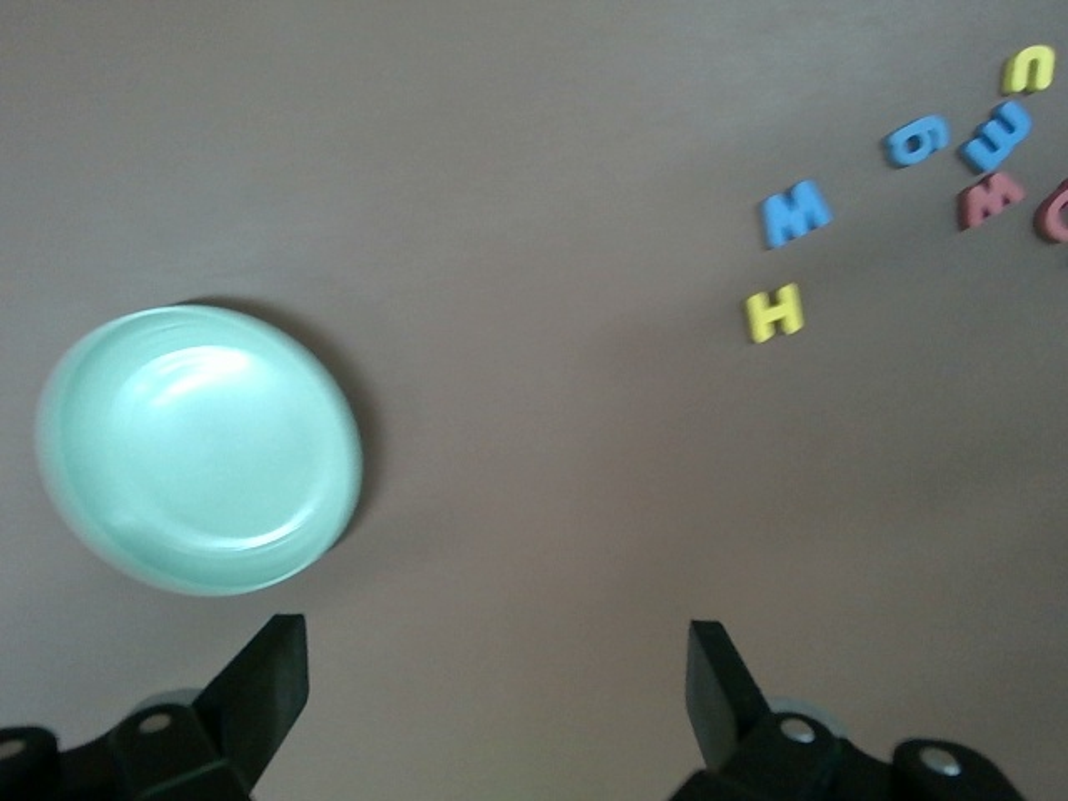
- which is tinier in reality, the pale mint plate @ (x=202, y=458) or the blue letter @ (x=795, y=212)?
= blue letter
- Where is the blue letter @ (x=795, y=212) relative to the pale mint plate @ (x=202, y=458) in the image, left or right?
= right
- Pick the pale mint plate @ (x=202, y=458) as your reference: is the yellow letter @ (x=761, y=312) to the left or to the right in the frame?
= right
- For reaching the yellow letter @ (x=761, y=312), does the pale mint plate @ (x=202, y=458) go up or down in the picture?
= up
- Going by the picture alone, is the blue letter @ (x=795, y=212) up or down from the pale mint plate @ (x=202, y=458)? One word.
= up
